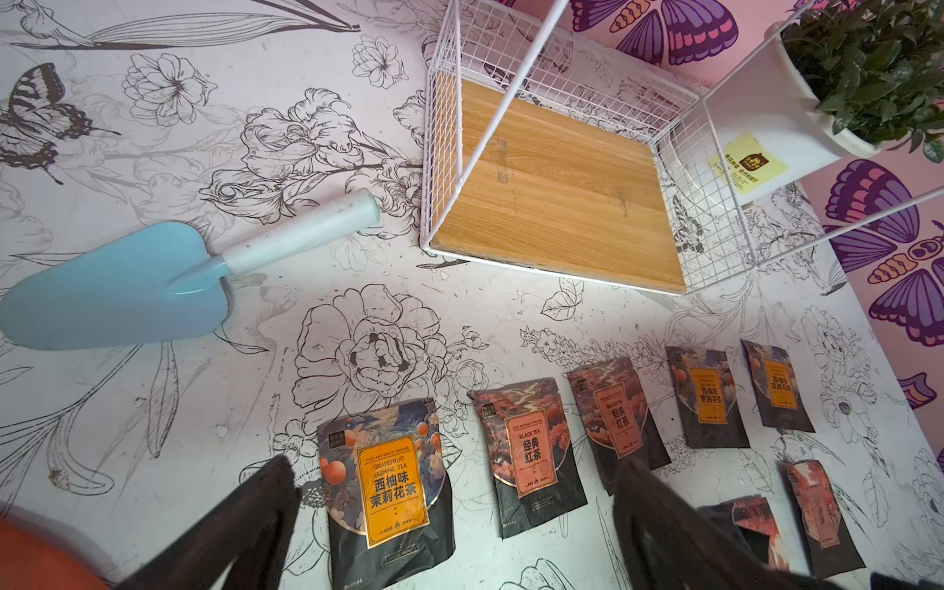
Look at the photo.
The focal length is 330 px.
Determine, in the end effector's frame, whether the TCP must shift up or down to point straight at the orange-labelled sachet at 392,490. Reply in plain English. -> To aim directly at the orange-labelled sachet at 392,490, the end effector must shift, in its own frame, down.
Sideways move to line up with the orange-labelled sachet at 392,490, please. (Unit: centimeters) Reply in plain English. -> Measured sideways from the fingers, the position of the orange-labelled sachet at 392,490 is 3.9 cm to the left.
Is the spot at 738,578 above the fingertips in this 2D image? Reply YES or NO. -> NO.
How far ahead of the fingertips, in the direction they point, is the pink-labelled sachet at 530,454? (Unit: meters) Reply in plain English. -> Measured along the approach axis, the fingertips are short of the pink-labelled sachet at 530,454 by 0.104 m.
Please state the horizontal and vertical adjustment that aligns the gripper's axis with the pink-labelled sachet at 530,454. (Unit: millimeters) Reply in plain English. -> Aligning the claw with the pink-labelled sachet at 530,454 in the gripper frame takes 55 mm to the right and 123 mm down.
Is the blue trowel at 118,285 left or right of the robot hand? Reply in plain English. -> The lateral correction needed for the blue trowel at 118,285 is to the left.
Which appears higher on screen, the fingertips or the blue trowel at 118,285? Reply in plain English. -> The blue trowel at 118,285 is higher in the picture.
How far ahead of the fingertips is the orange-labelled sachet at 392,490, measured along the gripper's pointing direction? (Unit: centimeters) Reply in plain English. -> Along where the gripper points, the separation between its tips and the orange-labelled sachet at 392,490 is 6.6 cm.
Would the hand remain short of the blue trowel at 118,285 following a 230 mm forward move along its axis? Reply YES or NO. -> NO
